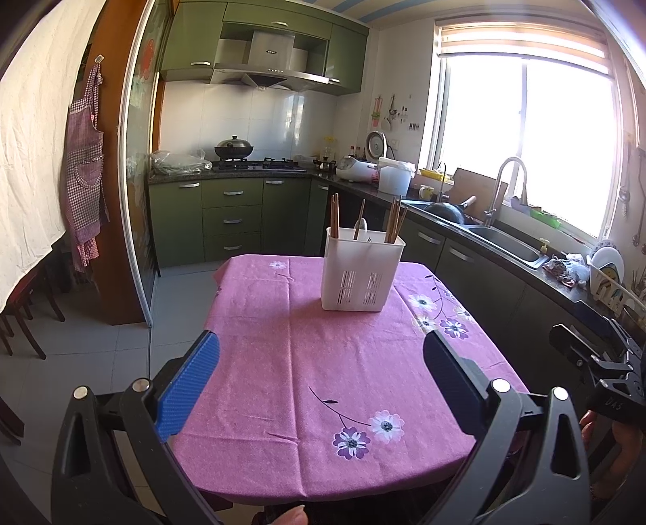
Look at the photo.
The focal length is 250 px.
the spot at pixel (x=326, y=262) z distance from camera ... 0.46 meters
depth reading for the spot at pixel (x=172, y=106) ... 1.54 meters
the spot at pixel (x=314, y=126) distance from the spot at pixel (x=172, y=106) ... 1.42 meters
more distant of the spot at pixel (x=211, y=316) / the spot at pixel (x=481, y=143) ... the spot at pixel (x=481, y=143)
